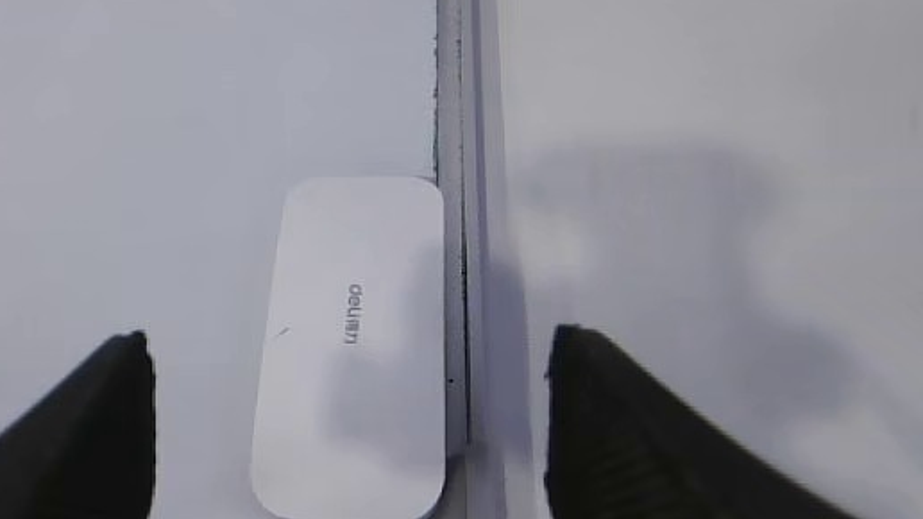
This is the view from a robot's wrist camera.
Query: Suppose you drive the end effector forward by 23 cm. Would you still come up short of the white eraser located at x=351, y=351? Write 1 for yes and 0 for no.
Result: 0
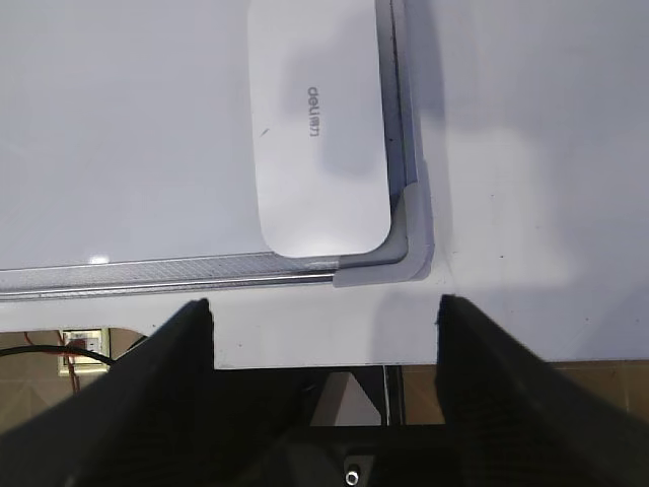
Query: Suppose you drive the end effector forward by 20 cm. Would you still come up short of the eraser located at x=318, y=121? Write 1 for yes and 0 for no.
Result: 0
